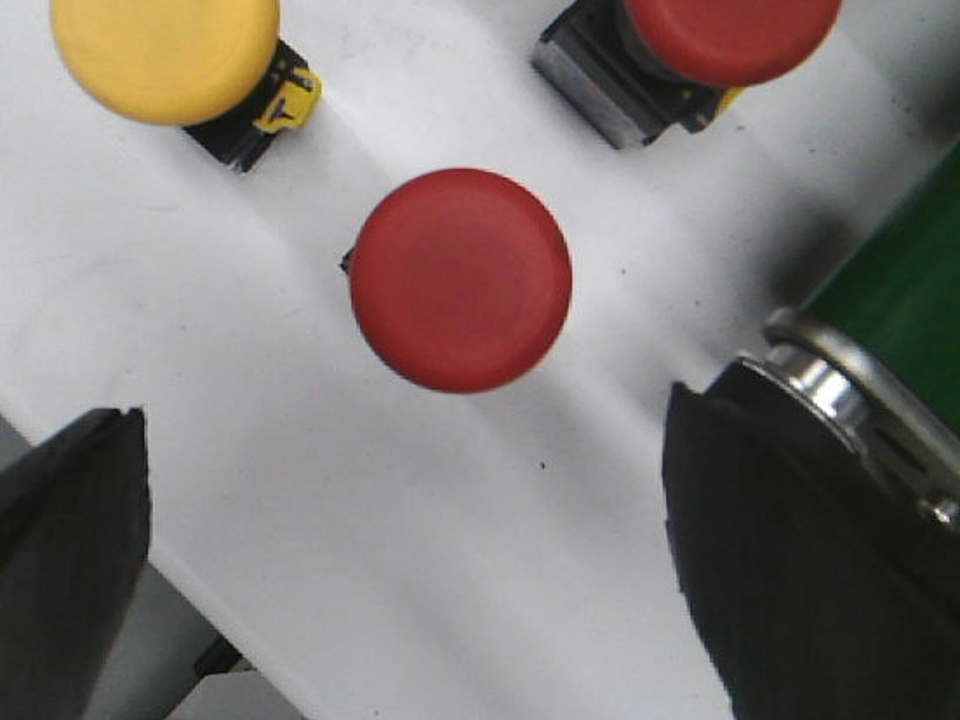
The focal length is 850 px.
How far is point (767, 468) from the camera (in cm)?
9.4
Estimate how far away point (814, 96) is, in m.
0.220
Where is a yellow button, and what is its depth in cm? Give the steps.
Pixel: (166, 6)
Edge pixels: (51, 11), (277, 11)
Size in the image = 277 − 51 = 226 px
Physical size ≈ 3.7 cm
Distance from the camera = focal length × physical size ÷ size in the image = 850 × 3.7 ÷ 226 = 13.9 cm
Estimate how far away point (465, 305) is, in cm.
14.3
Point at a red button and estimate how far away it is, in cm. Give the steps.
Pixel: (460, 263)
Edge pixels: (425, 175), (495, 385)
Size in the image = √((495 − 425)² + (385 − 175)²) = 221 px
Physical size ≈ 3.7 cm
Distance from the camera = focal length × physical size ÷ size in the image = 850 × 3.7 ÷ 221 = 14.2 cm
